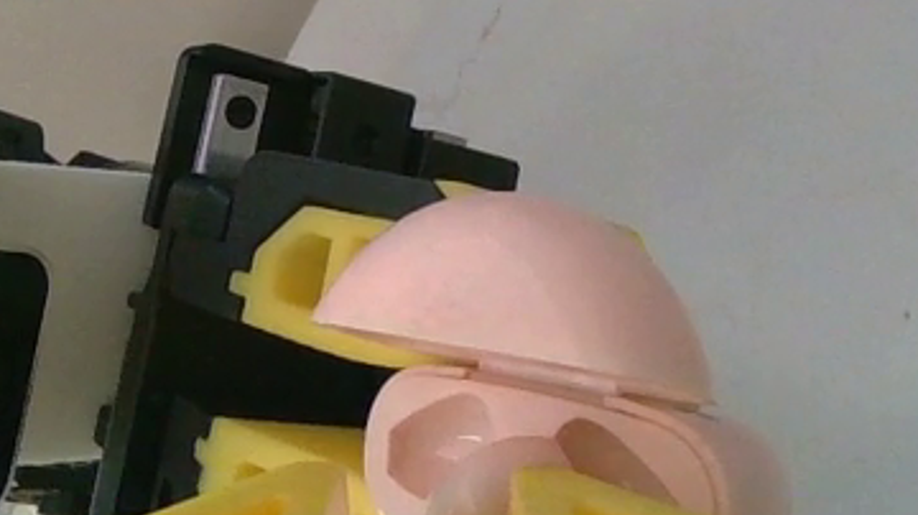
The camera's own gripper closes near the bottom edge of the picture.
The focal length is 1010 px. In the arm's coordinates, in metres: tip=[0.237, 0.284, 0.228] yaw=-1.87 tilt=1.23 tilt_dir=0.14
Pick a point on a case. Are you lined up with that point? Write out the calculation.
Case: pixel (626, 437)
Where the gripper would land if it went straight down: (453, 512)
Gap right in the image ≈ 0.011 m
Gap up in the image ≈ 0.008 m
Image right, in the arm's axes = (cos(yaw), sin(yaw)) = (cos(-1.87), sin(-1.87)) = (-0.295, -0.956)
Image up, in the arm's axes = (-sin(yaw), cos(yaw)) = (0.956, -0.295)
Move = gap right · image right + gap up · image up = 0.011 · (-0.295, -0.956) + 0.008 · (0.956, -0.295) = (0.004, -0.013) m
Goal = tip + move = (0.237, 0.284) + (0.004, -0.013) = (0.241, 0.271) m
Length of the move = √(0.004² + (-0.013)²) = 0.014 m
Lined up (within 0.02 m)? 0.014 < 0.02, so yes
